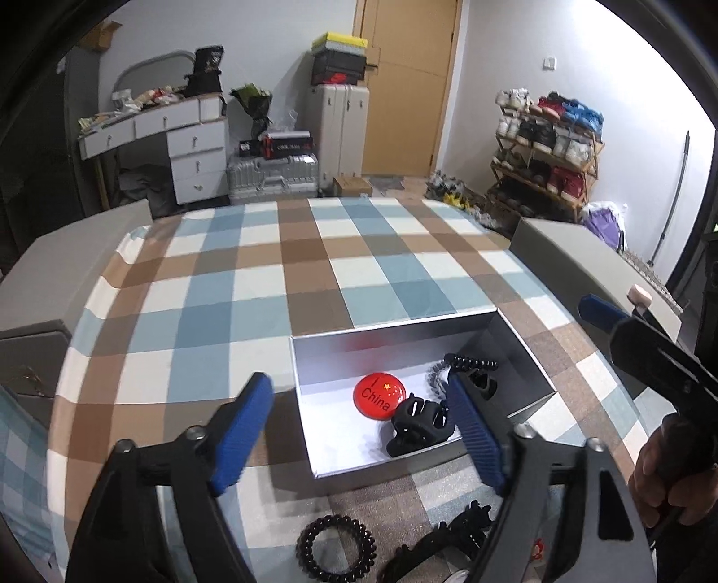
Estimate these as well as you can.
(1) Compute the depth of the spot at 208,412 in camera coordinates. Use cm. Leave out the unit.
Solution: 19.0
(2) Which is closer to the camera if you compare the spot at 210,310 and the spot at 363,136?
Solution: spot at 210,310
(3) If I'm looking through this camera, how far away is the spot at 226,123, in cm? Leave out the unit.
Solution: 120.1
(4) From the camera's point of view, is the spot at 304,258 more than 60 centimetres away? (Y/N)
Solution: N
(5) depth of the spot at 420,84
Use cm. Leave out the unit.
Solution: 165.8
(6) the depth at the spot at 531,114, in cm? Leave out the unit.
Solution: 102.5
(7) So how far is the spot at 208,412 from the spot at 363,136, in cm? Leave out the unit.
Solution: 165.3
(8) What distance is there between the spot at 226,123 and the spot at 304,258, in cm? Leave out the unit.
Solution: 147.3
